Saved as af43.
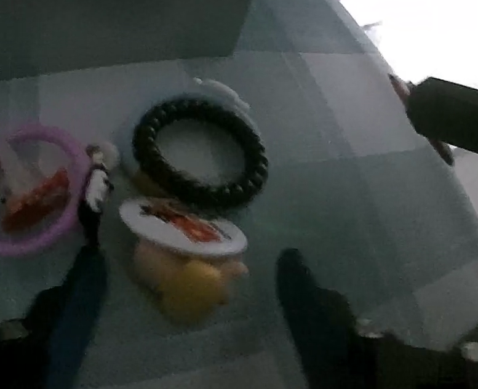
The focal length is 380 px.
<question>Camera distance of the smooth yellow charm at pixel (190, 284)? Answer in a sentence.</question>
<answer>The smooth yellow charm at pixel (190, 284) is at a depth of 10.3 cm.</answer>
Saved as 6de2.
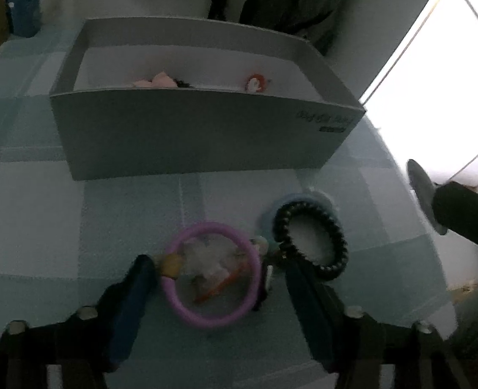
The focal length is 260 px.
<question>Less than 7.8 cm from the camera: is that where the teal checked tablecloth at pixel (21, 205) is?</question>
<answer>no</answer>
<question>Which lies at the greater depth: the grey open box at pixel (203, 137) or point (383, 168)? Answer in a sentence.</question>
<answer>For the grey open box at pixel (203, 137) versus point (383, 168), the deeper object is point (383, 168).</answer>
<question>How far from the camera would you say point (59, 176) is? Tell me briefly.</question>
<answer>The range from the camera to point (59, 176) is 12.7 cm.</answer>
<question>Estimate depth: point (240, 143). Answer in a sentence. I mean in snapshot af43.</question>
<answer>As far as I can tell, point (240, 143) is 14.9 cm from the camera.</answer>
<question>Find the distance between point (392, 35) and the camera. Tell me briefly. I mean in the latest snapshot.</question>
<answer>Point (392, 35) has a depth from the camera of 32.1 cm.</answer>
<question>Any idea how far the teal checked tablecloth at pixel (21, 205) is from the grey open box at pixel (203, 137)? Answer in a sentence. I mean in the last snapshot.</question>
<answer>A string stretched from the teal checked tablecloth at pixel (21, 205) to the grey open box at pixel (203, 137) would measure 11.2 cm.</answer>
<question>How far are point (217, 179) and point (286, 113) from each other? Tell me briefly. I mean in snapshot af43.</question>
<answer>The Euclidean distance from point (217, 179) to point (286, 113) measures 5.5 cm.</answer>
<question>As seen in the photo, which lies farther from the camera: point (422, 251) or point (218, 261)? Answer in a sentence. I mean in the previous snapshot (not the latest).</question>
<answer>Given point (422, 251) and point (218, 261), the farther one from the lens is point (422, 251).</answer>
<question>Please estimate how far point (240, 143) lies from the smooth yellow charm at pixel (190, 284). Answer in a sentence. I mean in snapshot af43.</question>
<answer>The distance of point (240, 143) from the smooth yellow charm at pixel (190, 284) is about 6.6 cm.</answer>
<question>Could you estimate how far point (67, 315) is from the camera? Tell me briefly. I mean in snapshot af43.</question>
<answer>Point (67, 315) appears at a camera distance of 8.4 cm.</answer>
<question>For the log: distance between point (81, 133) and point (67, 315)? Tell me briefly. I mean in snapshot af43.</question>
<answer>Between point (81, 133) and point (67, 315), the distance is 8.3 cm.</answer>
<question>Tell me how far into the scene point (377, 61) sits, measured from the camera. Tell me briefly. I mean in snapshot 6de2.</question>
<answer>Looking through the camera, point (377, 61) is about 36.3 cm away.</answer>
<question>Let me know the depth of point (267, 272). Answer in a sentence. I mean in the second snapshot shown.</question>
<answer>From where the picture was taken, point (267, 272) is about 11.7 cm away.</answer>
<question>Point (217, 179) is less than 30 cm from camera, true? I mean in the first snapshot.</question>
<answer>yes</answer>
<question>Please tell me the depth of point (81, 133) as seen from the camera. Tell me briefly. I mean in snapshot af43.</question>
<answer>Point (81, 133) appears at a camera distance of 14.2 cm.</answer>
